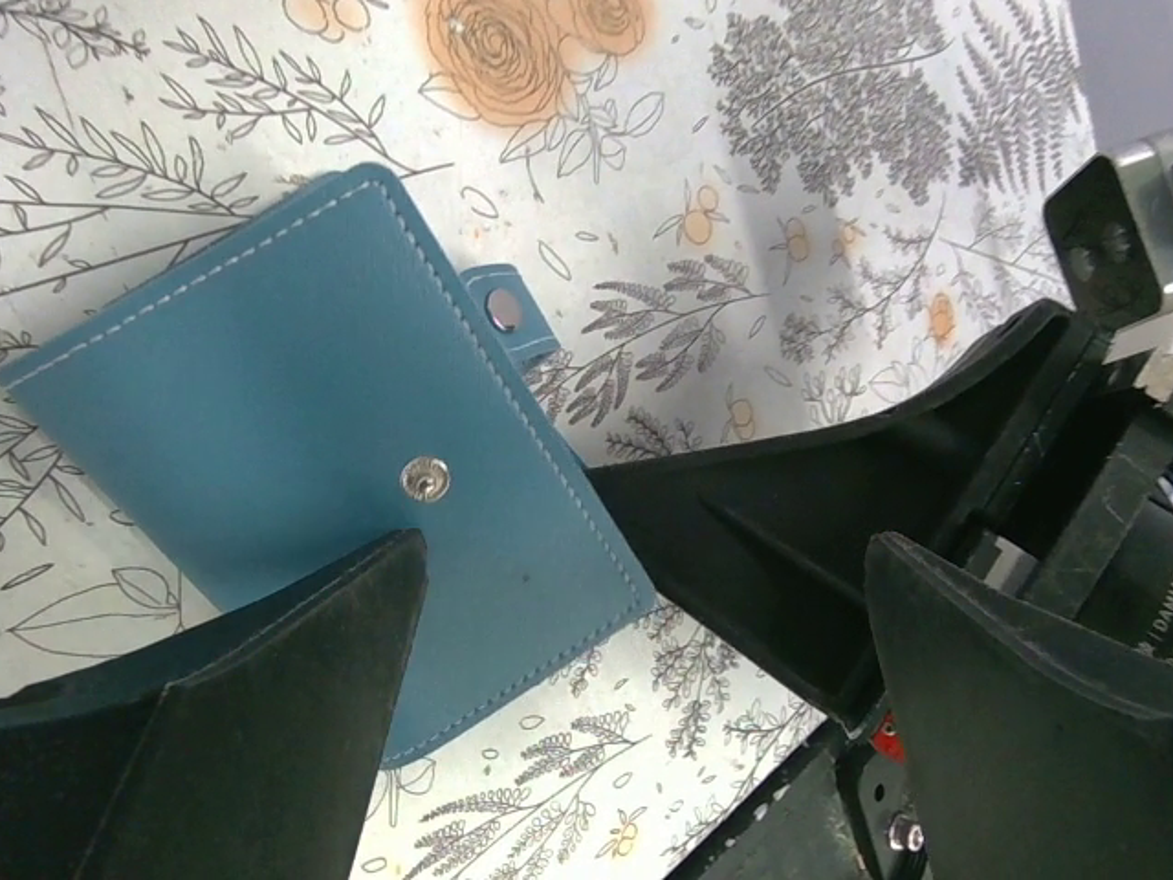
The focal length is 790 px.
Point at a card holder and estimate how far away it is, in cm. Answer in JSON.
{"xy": [290, 404], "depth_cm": 13.7}
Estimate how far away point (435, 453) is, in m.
0.149
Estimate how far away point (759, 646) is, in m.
0.173
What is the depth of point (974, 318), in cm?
35.1
